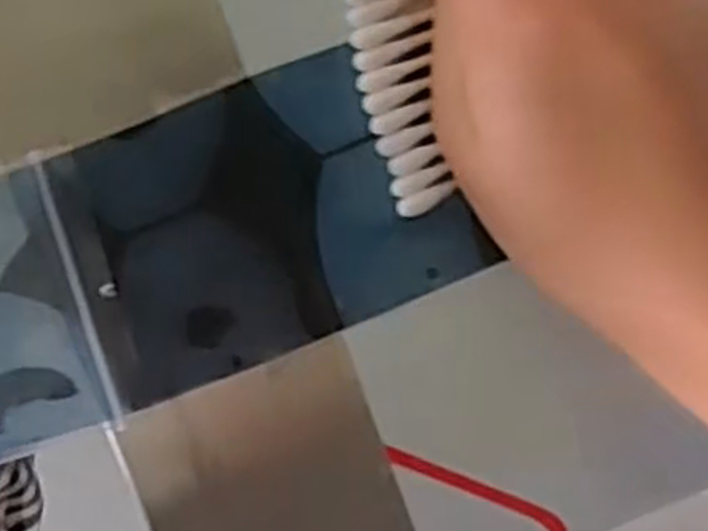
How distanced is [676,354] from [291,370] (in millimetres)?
85

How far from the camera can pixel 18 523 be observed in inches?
17.82

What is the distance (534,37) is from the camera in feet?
0.655

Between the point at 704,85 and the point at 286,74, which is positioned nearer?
the point at 704,85

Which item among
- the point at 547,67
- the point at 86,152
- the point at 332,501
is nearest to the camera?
the point at 547,67

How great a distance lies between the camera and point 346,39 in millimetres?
232

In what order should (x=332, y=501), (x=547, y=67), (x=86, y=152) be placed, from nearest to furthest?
(x=547, y=67) → (x=86, y=152) → (x=332, y=501)

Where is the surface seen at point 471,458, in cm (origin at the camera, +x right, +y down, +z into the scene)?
(2.9, 4.8, 26.0)

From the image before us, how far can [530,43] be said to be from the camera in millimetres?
200

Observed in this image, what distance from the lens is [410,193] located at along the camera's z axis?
23.9 centimetres

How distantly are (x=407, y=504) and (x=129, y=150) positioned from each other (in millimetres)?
108

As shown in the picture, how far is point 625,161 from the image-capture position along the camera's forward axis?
20.6cm

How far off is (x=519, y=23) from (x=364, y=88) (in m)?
0.045

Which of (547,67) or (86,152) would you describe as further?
(86,152)

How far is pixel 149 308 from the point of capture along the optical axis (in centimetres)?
23.4

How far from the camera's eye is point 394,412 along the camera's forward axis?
25.3 centimetres

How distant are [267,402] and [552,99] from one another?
97 millimetres

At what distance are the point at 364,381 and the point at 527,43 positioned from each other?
0.298 ft

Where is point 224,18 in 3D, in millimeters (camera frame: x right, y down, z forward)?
(-29, -56, 232)

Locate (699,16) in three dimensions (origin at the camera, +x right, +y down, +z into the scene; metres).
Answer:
(0.069, -0.050, 0.213)

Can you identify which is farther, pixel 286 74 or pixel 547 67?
pixel 286 74

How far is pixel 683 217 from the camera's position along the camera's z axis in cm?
20.9

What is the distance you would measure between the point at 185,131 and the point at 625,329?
106 mm
